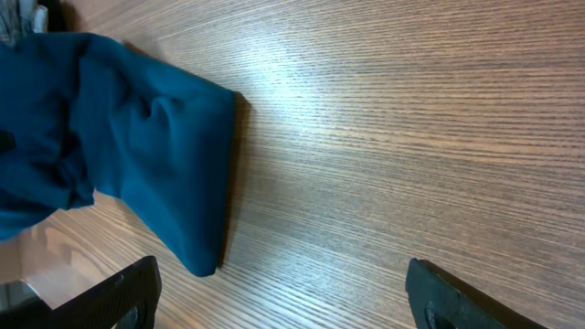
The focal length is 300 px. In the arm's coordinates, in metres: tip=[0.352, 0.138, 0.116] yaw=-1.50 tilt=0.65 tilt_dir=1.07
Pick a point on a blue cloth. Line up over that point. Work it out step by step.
Blue cloth: pixel (119, 122)
Going straight down, the gripper lands at: (390, 200)
Offset right in the picture ≈ -0.287 m
Offset up in the picture ≈ 0.057 m
Picture right, in the arm's axes = (cos(yaw), sin(yaw)) = (cos(-1.50), sin(-1.50)) = (0.071, -0.997)
Picture up, in the arm's axes = (-sin(yaw), cos(yaw)) = (0.997, 0.071)
Move = offset right · picture right + offset up · picture up = -0.287 · (0.071, -0.997) + 0.057 · (0.997, 0.071) = (0.036, 0.290) m
Goal = tip + move = (0.352, 0.138) + (0.036, 0.290) = (0.388, 0.428) m
Length of the move = √(0.036² + 0.290²) = 0.292 m
Lined up before the move (within 0.02 m)? 0.292 ≥ 0.02, so no
